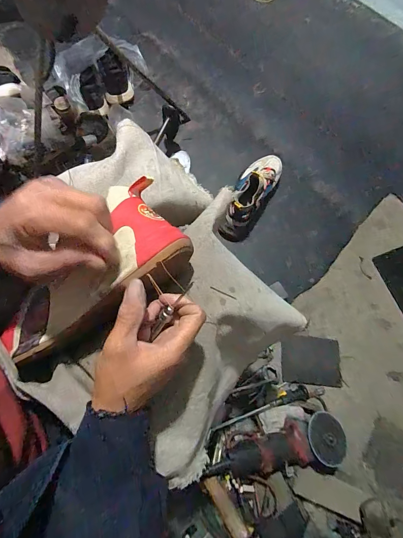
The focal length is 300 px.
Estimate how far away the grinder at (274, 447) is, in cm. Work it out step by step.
Edge pixels: (207, 468), (343, 460)
Actual size ≈ 28.3 cm
Size in the image = √((343 − 207)² + (468 − 460)²) = 136 px
Distance = focal length × actual size ÷ size in the image = 300 × 28.3 ÷ 136 = 62.4 cm
